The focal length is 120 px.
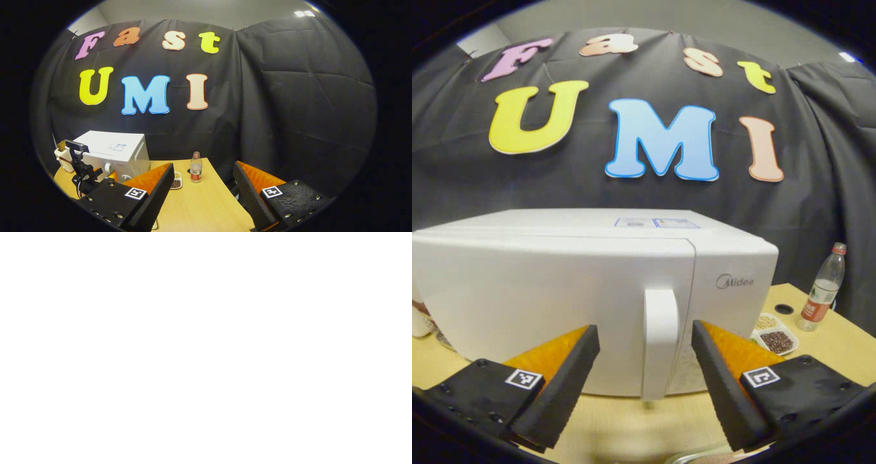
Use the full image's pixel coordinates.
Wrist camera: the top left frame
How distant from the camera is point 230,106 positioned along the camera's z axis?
84.3cm

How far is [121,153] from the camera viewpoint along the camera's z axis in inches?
13.56

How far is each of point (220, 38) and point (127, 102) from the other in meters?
0.969

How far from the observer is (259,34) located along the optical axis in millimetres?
617

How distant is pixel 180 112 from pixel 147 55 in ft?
1.826

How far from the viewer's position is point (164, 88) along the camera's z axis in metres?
0.744

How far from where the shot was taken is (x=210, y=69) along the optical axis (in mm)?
836

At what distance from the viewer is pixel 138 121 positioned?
0.705 metres

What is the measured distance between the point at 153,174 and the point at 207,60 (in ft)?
3.014

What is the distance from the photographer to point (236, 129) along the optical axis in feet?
2.841

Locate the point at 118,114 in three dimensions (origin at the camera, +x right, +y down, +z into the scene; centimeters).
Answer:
(-60.9, -0.7, 64.7)

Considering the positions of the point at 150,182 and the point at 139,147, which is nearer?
the point at 150,182

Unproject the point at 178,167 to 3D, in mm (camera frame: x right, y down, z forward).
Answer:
(-169, 361, 637)

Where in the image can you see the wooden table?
(202, 207)

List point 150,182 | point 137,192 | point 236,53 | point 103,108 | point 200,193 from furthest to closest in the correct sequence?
point 236,53 > point 103,108 > point 200,193 > point 150,182 > point 137,192

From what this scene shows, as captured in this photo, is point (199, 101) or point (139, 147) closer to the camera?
point (139, 147)

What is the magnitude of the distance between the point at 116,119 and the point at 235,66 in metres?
0.998

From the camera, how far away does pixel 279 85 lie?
0.560 metres
